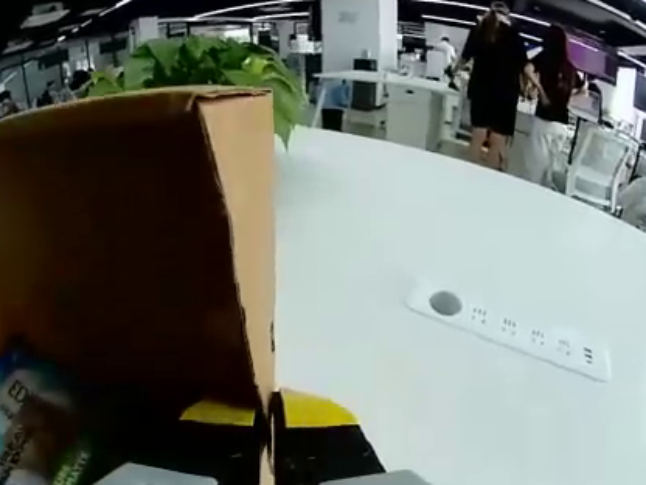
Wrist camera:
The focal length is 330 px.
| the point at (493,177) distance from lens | 75 cm. |
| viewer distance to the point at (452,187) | 67 cm. |
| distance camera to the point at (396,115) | 289 cm. |
